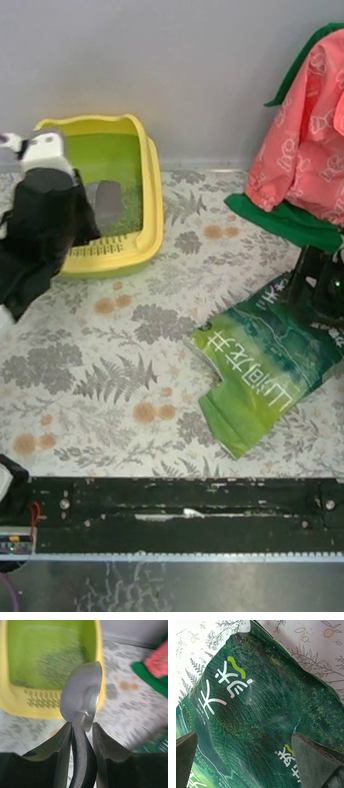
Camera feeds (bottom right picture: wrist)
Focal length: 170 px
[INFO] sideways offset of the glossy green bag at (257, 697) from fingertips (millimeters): right 13
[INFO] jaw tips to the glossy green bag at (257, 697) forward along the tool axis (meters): 0.04
